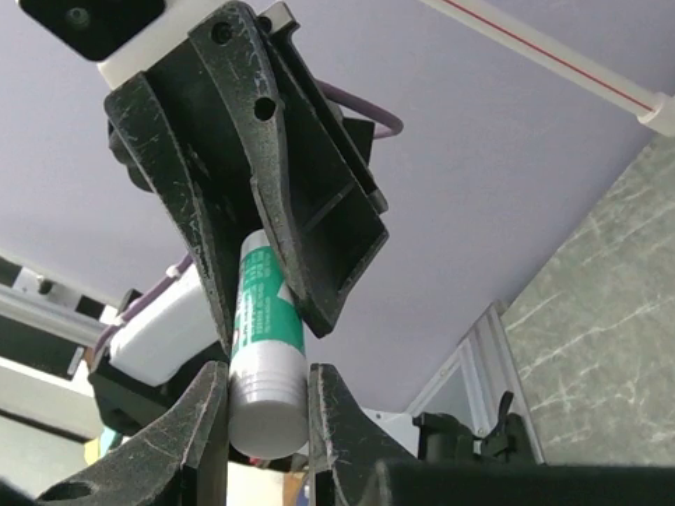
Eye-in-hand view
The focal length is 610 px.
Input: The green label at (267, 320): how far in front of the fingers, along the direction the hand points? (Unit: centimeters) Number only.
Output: 1.6
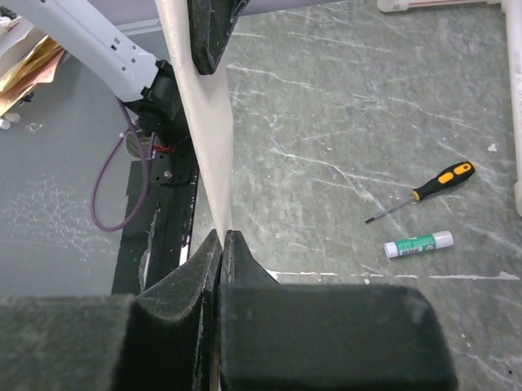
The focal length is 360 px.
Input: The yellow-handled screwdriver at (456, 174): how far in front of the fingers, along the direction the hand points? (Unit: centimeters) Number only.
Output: 23.9
